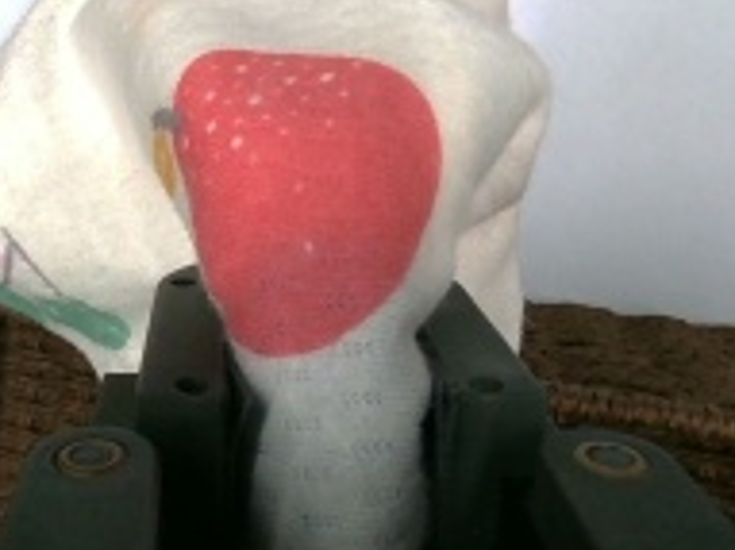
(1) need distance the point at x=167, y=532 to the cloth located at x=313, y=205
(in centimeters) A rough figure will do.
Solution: 3 cm
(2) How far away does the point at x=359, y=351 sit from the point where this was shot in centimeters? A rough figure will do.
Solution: 8 cm
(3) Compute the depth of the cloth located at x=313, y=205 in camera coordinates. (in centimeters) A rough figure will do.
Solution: 8 cm
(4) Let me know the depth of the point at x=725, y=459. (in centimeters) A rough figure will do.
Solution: 31 cm
